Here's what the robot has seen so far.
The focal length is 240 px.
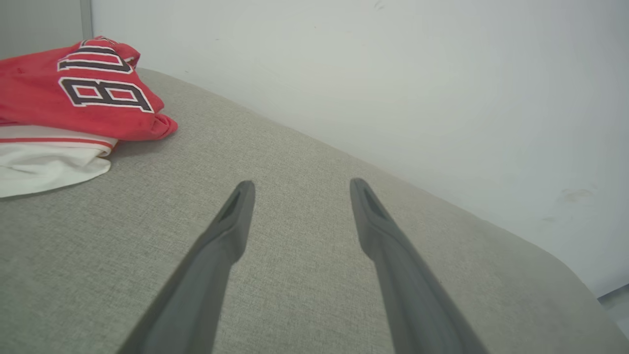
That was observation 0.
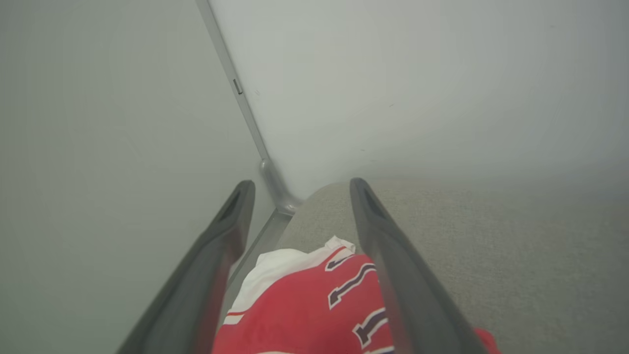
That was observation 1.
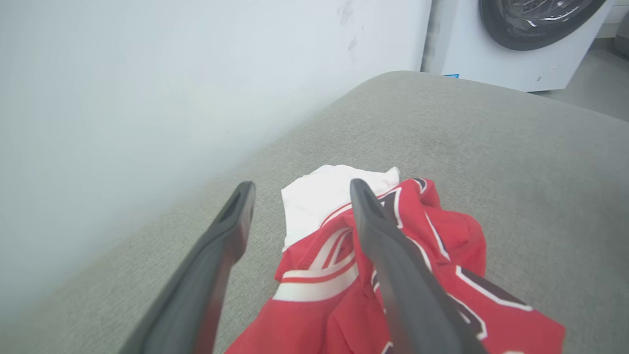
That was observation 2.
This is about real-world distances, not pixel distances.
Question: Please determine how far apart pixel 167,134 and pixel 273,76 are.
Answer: 240 millimetres.

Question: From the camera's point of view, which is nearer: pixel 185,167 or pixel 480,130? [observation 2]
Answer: Pixel 480,130.

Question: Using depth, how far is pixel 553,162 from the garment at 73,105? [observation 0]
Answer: 945 millimetres.

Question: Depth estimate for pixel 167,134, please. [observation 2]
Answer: 421 millimetres.

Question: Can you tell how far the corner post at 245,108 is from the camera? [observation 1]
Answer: 605 millimetres.

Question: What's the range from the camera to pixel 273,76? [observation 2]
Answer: 510 millimetres.

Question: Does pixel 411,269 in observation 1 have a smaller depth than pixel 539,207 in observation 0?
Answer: Yes.

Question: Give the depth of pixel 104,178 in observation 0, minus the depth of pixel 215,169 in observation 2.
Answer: -286 millimetres.

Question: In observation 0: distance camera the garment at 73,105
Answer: 207 millimetres.

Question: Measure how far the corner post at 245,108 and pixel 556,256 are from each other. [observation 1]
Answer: 611 millimetres.

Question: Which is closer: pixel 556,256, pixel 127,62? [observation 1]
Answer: Pixel 556,256.

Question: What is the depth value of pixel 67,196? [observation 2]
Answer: 358 millimetres.

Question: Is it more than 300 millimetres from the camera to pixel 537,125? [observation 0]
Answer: Yes.

